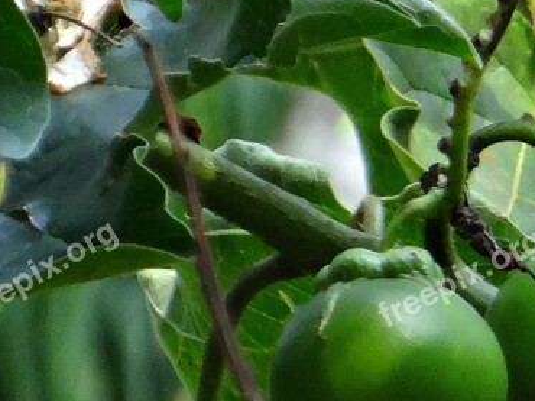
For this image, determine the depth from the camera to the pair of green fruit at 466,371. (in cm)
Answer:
Roughly 36.3 cm from the viewpoint.
